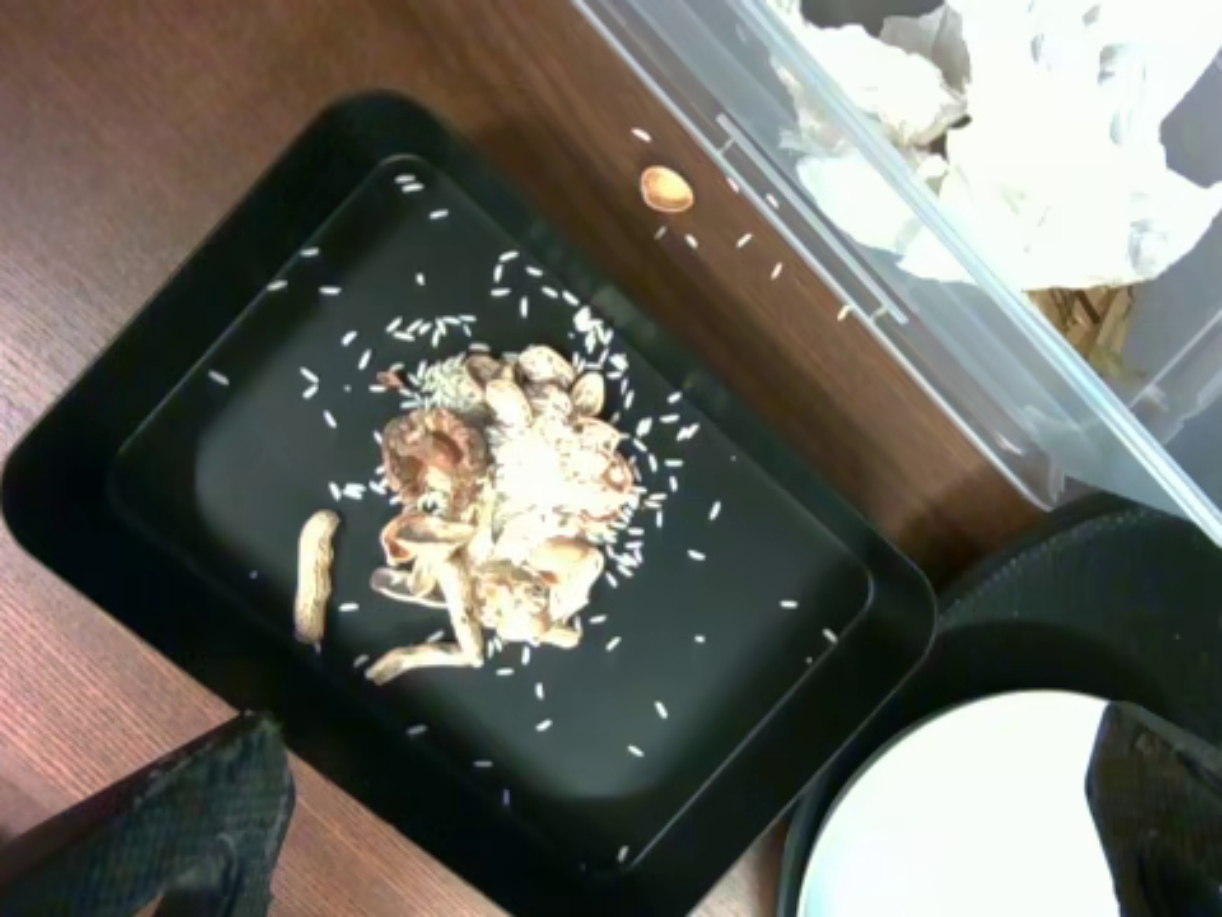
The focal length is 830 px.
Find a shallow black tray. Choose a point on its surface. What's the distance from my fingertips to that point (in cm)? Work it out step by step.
Where the fingertips would meet: pixel (689, 754), depth: about 9.5 cm
Shallow black tray: pixel (171, 469), depth: about 29.5 cm
Forward = object depth - fingertip depth = 29.5 - 9.5 = 20.0 cm
Right of the fingertips: about -18.9 cm
Down from the fingertips: about -3.1 cm
Straight-line distance = sqrt(forward^2 + right^2 + down^2) = sqrt(20.0^2 + (-18.9)^2 + (-3.1)^2) = 27.7 cm
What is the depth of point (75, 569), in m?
0.27
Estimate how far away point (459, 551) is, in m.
0.30
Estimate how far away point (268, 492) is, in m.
0.30
